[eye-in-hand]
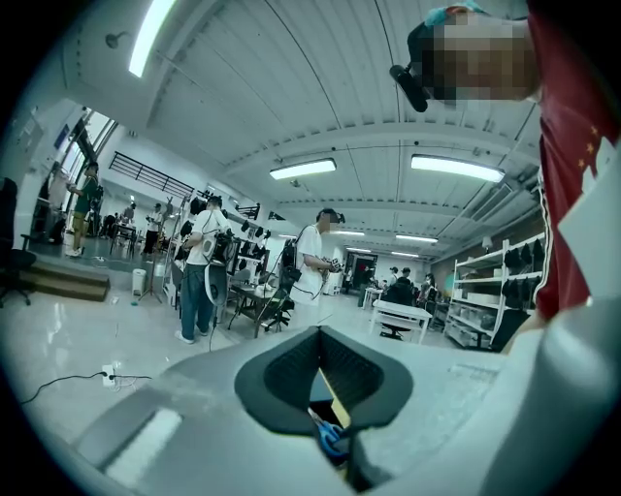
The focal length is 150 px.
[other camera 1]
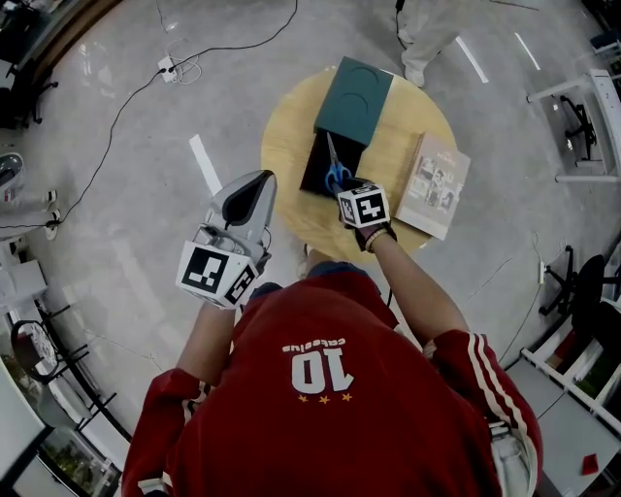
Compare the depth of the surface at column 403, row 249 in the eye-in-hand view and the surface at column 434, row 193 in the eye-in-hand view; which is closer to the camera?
The surface at column 434, row 193 in the eye-in-hand view
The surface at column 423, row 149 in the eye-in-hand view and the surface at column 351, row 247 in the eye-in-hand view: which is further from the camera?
The surface at column 351, row 247 in the eye-in-hand view
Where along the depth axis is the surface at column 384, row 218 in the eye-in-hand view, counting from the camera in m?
About 3.47 m
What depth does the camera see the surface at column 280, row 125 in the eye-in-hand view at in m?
About 1.58 m
